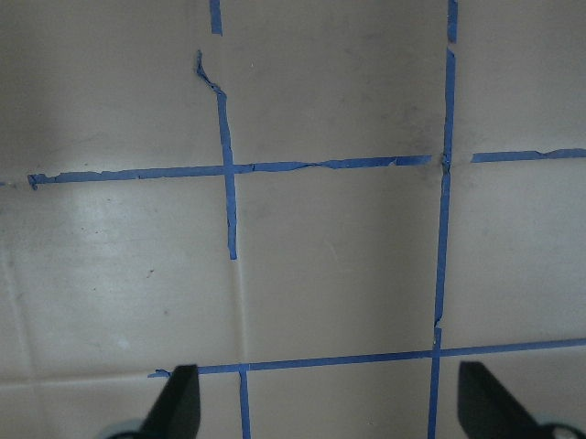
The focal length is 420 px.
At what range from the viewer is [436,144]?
460mm

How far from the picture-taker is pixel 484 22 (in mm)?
433

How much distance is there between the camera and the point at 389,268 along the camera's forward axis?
1.612 feet

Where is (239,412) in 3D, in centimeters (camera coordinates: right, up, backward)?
(-7.3, -24.4, -52.4)

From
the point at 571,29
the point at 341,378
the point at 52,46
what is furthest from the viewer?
the point at 341,378

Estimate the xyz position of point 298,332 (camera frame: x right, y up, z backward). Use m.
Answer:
(-0.001, -0.138, -0.503)

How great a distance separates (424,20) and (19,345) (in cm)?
56.9

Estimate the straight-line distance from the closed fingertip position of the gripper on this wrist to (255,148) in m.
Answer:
0.322

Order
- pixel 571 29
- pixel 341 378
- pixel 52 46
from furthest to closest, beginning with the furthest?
pixel 341 378 > pixel 571 29 > pixel 52 46

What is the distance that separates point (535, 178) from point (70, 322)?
1.809ft

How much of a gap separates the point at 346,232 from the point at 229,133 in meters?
0.168

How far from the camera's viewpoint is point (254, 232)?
470 millimetres

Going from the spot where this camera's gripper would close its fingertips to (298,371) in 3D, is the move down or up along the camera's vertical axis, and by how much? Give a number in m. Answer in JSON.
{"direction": "down", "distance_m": 0.129}

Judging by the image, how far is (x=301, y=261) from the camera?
0.481 meters

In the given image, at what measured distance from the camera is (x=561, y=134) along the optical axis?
46.7cm

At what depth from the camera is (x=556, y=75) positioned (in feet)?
1.480

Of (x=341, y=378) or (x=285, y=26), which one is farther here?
(x=341, y=378)

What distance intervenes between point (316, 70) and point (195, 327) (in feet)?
1.040

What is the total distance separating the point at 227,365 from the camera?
19.97 inches

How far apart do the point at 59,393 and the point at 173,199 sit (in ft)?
0.911

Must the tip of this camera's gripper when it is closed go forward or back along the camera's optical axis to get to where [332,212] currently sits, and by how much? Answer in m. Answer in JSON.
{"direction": "forward", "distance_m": 0.311}

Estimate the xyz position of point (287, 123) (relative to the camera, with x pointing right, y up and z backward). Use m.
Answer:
(-0.012, 0.098, -0.444)

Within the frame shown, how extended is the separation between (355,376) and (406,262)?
15.7cm

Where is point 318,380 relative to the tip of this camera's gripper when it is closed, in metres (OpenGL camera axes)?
(0.013, -0.142, -0.361)

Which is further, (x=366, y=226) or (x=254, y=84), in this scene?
(x=366, y=226)

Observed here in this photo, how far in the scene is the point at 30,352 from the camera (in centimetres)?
48.6

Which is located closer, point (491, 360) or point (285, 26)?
point (285, 26)
